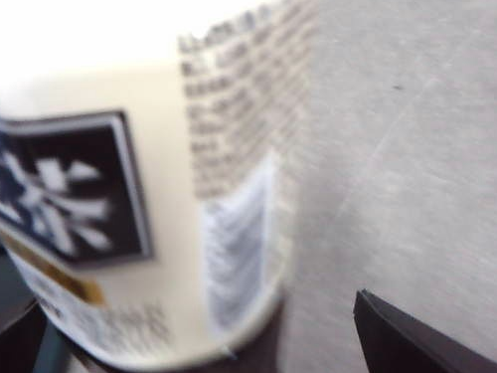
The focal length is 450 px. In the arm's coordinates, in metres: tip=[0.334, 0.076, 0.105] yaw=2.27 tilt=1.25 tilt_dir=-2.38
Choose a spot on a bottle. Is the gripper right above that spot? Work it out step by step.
Bottle: pixel (119, 116)
Spot straight below the gripper: (203, 307)
Offset right in the picture: about 0.001 m
Offset up in the picture: about -0.025 m (measured in the arm's xy plane; from this camera angle, the point appears above the landing spot)
Picture right, in the arm's axes = (cos(yaw), sin(yaw)) = (cos(2.27), sin(2.27)) = (-0.644, 0.765)
Picture up, in the arm's axes = (-sin(yaw), cos(yaw)) = (-0.765, -0.644)
Move = offset right * picture right + offset up * picture up = 0.001 * (-0.644, 0.765) + (-0.025) * (-0.765, -0.644) = (0.018, 0.017) m
New position = tip + move = (0.334, 0.076) + (0.018, 0.017) = (0.352, 0.093) m
Length of the move = sqrt(0.018^2 + 0.017^2) = 0.025 m
Lined up (within 0.02 m)? 0.025 >= 0.02, so no
